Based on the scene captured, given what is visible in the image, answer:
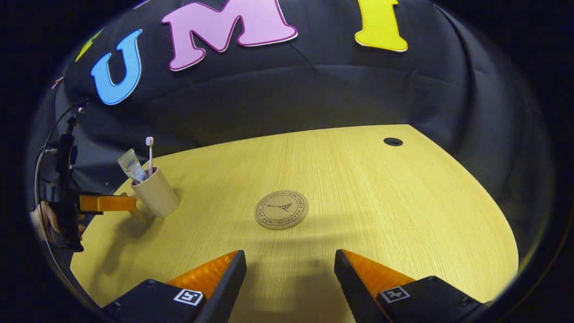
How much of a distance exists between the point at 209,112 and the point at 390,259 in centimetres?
59.9

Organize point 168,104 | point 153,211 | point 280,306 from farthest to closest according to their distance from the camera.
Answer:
point 168,104 → point 153,211 → point 280,306

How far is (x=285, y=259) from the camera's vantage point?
200mm

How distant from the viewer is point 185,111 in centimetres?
49.4

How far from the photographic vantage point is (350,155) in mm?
399

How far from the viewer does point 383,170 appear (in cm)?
32.7

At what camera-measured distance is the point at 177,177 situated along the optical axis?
0.460m

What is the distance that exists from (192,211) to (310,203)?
0.784 feet

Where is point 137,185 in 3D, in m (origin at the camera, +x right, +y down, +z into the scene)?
(-0.297, 0.046, 0.257)

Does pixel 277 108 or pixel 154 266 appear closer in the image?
pixel 154 266

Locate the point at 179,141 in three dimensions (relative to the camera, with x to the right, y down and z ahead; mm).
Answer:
(-412, -99, 590)

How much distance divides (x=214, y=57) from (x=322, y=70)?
0.958 feet

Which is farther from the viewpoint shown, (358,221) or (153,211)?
(153,211)

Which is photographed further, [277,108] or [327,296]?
[277,108]

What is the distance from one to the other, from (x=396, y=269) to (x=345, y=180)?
0.687 ft

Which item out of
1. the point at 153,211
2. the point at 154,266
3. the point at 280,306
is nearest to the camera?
the point at 280,306

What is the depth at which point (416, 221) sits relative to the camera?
0.658 ft

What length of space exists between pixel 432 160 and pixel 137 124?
38.07 inches

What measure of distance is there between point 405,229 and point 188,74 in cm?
63.3

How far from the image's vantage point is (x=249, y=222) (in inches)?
10.63

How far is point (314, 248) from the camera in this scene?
0.208 meters

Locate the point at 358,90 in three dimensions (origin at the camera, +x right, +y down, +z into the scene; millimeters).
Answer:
(204, -235, 446)

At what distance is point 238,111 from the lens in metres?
0.509
